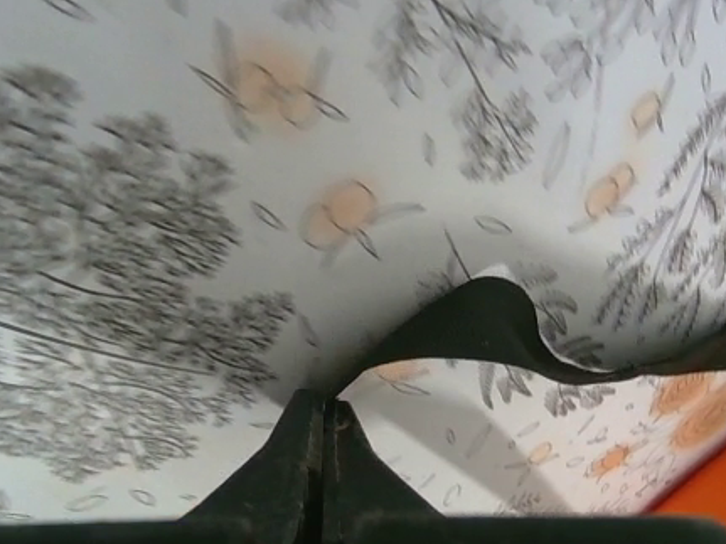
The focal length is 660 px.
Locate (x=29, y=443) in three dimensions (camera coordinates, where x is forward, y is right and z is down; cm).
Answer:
(11.8, -6.3, 3.2)

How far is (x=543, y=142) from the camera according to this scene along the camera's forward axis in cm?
13.8

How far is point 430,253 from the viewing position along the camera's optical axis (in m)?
0.140

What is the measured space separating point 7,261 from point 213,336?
4.0cm

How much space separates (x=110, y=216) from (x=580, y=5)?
0.089m

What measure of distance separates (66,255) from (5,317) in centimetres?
1.5

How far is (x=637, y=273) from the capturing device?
0.599 ft

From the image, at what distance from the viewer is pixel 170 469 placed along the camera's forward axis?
140mm

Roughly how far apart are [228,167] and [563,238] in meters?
0.086

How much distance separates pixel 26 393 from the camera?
4.39 inches

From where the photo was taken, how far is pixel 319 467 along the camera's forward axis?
0.100 metres

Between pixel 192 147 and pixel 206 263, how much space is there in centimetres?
2.2

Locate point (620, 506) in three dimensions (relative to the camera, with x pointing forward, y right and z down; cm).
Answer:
(28.7, 11.2, 10.2)

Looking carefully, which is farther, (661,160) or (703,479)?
(703,479)

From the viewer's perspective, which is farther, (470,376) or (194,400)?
(470,376)

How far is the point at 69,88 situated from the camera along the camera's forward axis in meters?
0.089

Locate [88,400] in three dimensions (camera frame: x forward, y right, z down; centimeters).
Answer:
(11.9, -5.2, 2.4)

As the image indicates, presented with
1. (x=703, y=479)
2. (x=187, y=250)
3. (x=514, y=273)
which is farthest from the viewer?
(x=703, y=479)

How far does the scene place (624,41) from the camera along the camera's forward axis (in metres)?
0.133

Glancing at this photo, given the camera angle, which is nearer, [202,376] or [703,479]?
[202,376]

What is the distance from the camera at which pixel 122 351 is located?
0.382 feet

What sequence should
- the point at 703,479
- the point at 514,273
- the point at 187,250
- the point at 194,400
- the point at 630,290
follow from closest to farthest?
1. the point at 187,250
2. the point at 194,400
3. the point at 514,273
4. the point at 630,290
5. the point at 703,479

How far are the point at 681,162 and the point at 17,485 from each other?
16.4 centimetres
